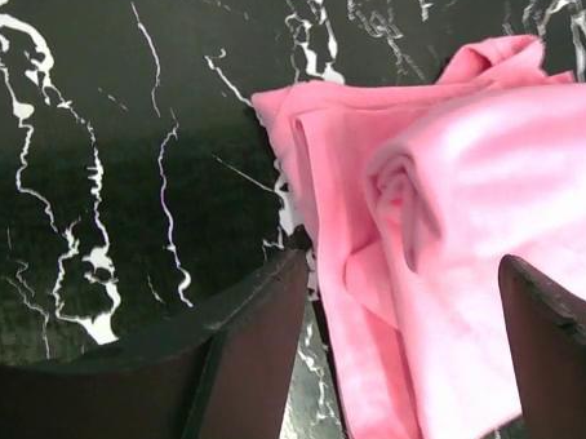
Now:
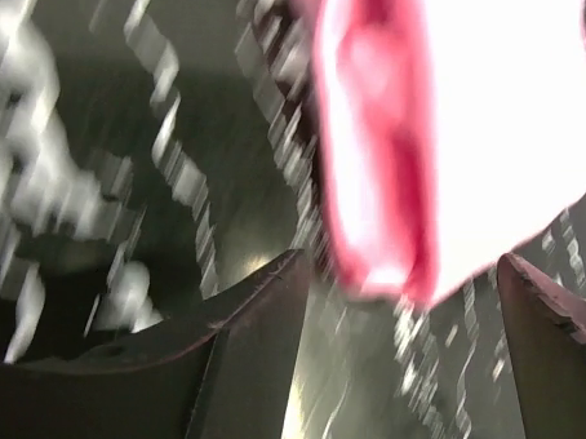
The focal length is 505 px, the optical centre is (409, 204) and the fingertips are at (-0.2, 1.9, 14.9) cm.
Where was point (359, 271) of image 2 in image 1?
out of view
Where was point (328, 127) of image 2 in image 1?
[335, 337]
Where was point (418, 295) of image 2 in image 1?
out of view
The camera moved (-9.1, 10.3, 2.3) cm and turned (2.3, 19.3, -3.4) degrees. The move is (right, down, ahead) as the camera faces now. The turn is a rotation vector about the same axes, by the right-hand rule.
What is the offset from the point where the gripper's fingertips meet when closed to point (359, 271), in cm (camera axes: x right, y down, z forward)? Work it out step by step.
Match in image 1: out of view, so can't triangulate
Estimated depth: about 20.1 cm
Right of the camera = (x - centre x) * depth / focal length = (359 - 409) * 20.1 / 505 = -2.0 cm
Down from the camera = (y - centre y) * depth / focal length = (271 - 204) * 20.1 / 505 = 2.7 cm
Offset = (right, down, depth) - fingertips = (-2.0, 2.7, 20.1) - (-0.2, 1.9, 14.9) = (-1.8, 0.8, 5.2) cm
If I closed now, would that point be between the fingertips? no
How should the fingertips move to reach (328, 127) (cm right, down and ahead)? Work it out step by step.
Match in image 1: (335, 337)
Lens distortion: small
With the camera's turn undone = (335, 337) rotated by (-2.3, -19.3, 3.4) degrees = (132, 366)
Disparity in y = 366 - 127 = 239 px
Pixels from centre = 366 - 204 = 162 px
Depth = (focal length * move down - pixels from centre * move ahead) / disparity = (505 * 10.3 - 162 * 2.3) / 239 = (5201.5 - 372.6) / 239 = 4828.9 / 239 = 20.2 cm
Right of the camera = (x - centre x) * depth / focal length = (328 - 409) * 20.2 / 505 = -3.2 cm
Down from the camera = (y - centre y) * depth / focal length = (127 - 204) * 20.2 / 505 = -3.1 cm
Offset = (right, down, depth) - fingertips = (-3.2, -3.1, 20.2) - (-0.2, 1.9, 14.9) = (-3.0, -5.0, 5.3) cm
If I closed now, would that point be between the fingertips? no
